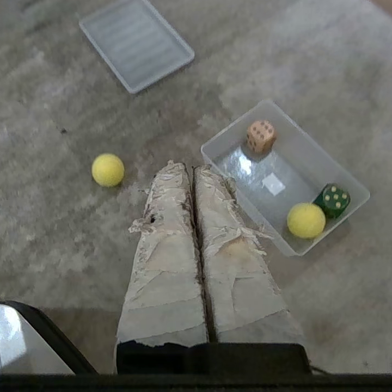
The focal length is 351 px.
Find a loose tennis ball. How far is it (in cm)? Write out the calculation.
Pixel: (107, 170)
Edge pixels: (106, 186), (110, 153)
Apparent size = √((110 − 106)² + (186 − 153)²) = 33 px
Actual size ≈ 6.6 cm
Depth = focal length × actual size ÷ apparent size = 351 × 6.6 ÷ 33 = 70.2 cm
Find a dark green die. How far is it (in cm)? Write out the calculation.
Pixel: (331, 199)
Edge pixels: (320, 192), (345, 210)
Apparent size = √((345 − 320)² + (210 − 192)²) = 31 px
Actual size ≈ 5.3 cm
Depth = focal length × actual size ÷ apparent size = 351 × 5.3 ÷ 31 = 60.0 cm
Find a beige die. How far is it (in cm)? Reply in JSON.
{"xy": [261, 135], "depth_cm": 69.4}
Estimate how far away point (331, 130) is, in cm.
74.1
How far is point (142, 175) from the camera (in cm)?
74.3
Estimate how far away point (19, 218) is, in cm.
73.5
